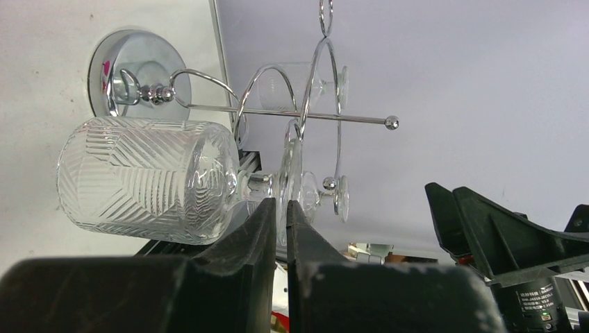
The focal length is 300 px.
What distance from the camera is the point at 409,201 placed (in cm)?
69.6

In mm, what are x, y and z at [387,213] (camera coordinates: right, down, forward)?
(231, 105, 731)

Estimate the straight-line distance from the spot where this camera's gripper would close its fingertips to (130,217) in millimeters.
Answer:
74

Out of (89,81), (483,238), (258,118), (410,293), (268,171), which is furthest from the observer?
(268,171)

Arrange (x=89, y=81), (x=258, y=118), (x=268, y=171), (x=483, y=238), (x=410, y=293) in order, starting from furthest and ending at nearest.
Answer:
(x=268, y=171)
(x=258, y=118)
(x=89, y=81)
(x=483, y=238)
(x=410, y=293)

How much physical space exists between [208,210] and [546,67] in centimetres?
59.6

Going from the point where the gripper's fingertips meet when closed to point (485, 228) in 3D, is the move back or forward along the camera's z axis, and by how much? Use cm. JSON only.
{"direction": "forward", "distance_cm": 11.2}

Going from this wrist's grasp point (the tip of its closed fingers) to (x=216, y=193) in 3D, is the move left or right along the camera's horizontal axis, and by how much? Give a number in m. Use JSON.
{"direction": "left", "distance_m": 0.035}

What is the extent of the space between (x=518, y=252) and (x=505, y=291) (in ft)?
0.168

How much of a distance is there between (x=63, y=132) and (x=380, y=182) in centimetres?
58.0

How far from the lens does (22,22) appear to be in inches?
9.97

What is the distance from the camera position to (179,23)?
0.428 m

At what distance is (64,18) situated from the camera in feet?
0.932

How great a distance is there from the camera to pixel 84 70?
1.007 ft

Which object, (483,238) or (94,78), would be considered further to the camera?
(94,78)

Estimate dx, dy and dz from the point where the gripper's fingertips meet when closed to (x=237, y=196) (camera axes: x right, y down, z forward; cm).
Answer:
(-2.6, -0.2, 1.8)

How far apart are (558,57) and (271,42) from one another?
1.570 ft

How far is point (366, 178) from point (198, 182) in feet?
1.898

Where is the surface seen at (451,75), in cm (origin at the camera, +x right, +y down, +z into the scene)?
(27.6, -16.6, 52.1)

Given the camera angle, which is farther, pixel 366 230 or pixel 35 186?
pixel 366 230

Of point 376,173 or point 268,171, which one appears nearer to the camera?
point 376,173

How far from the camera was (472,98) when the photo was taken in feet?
1.759

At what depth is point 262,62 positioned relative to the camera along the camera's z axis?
23.56 inches

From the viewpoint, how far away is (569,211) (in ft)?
2.021

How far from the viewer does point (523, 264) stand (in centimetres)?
25.4

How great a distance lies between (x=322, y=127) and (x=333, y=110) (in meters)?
0.045

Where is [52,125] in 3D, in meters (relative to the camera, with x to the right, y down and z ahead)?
(-0.230, -0.043, 0.285)
